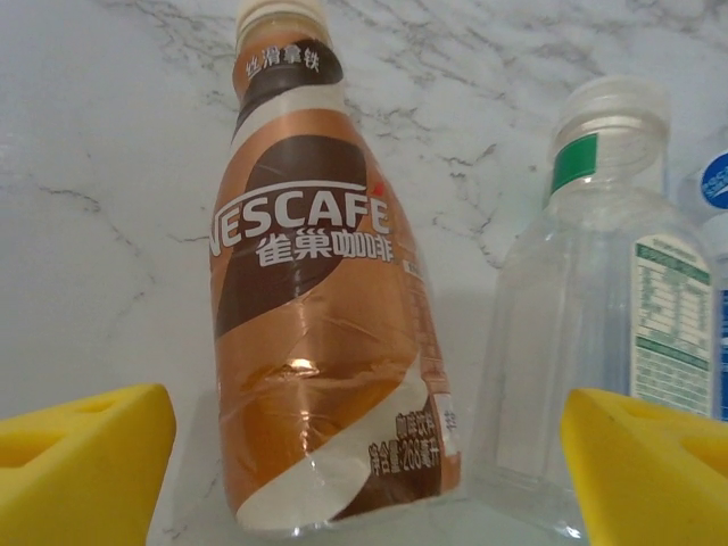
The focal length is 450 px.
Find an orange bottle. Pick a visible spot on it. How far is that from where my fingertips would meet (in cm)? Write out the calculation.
Where the fingertips would meet: pixel (367, 410), depth ≈ 9.5 cm
Orange bottle: pixel (337, 418), depth ≈ 8.9 cm
Forward = object depth - fingertip depth = 8.9 - 9.5 = -0.6 cm
Right of the fingertips ≈ -0.6 cm
Down from the fingertips ≈ 0.0 cm
Total distance = √(forward² + right² + down²) = √((-0.6)² + (-0.6)² + 0.0²) = 0.8 cm
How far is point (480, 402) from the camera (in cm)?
16.7
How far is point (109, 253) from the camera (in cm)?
14.1
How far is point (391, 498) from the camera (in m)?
0.09
